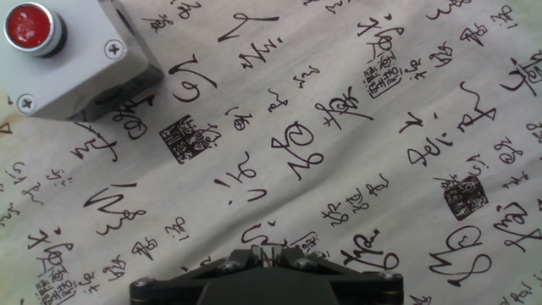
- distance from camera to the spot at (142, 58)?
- ~9.7 inches
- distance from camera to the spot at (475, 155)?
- ~12.2 inches
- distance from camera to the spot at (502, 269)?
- ~12.3 inches
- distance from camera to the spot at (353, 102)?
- ~12.0 inches
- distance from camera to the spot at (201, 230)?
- ~12.0 inches
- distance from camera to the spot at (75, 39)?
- ~8.7 inches
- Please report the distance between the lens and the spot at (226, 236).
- ~12.1 inches
